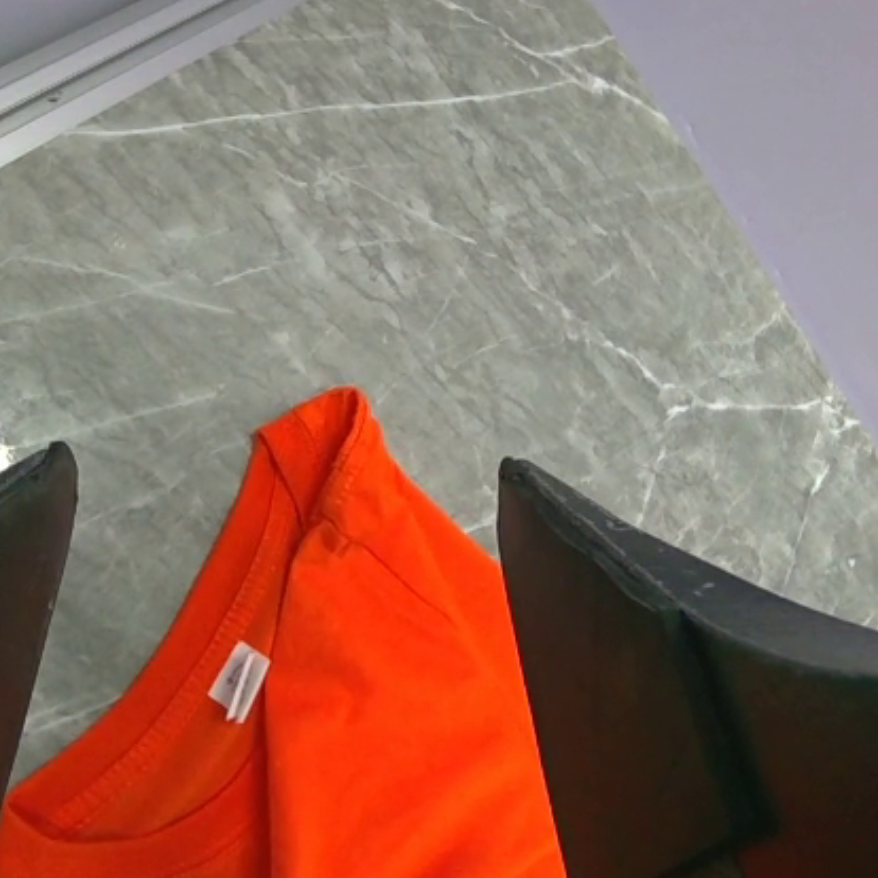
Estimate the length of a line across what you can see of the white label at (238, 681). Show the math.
Real span ≈ 2.5 cm
Edge pixels: (226, 707), (254, 650)
Apparent span = √((254 - 226)² + (707 - 650)²) = 64 px
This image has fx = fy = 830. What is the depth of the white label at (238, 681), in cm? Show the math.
Depth = focal length · real span / apparent span = 830 · 2.5 / 64 = 32.4 cm
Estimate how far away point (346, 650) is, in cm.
36.7
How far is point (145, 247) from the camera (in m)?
0.370
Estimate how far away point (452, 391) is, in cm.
43.4
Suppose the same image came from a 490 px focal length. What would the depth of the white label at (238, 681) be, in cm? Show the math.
Depth = focal length · real span / apparent span = 490 · 2.5 / 64 = 19.1 cm
